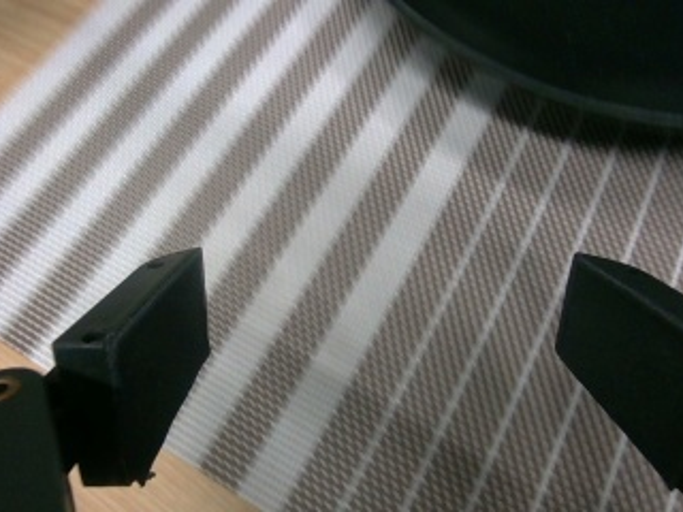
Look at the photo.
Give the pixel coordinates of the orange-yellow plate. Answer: I don't see any orange-yellow plate in this image.
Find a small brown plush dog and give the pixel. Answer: This photo doesn't show any small brown plush dog.
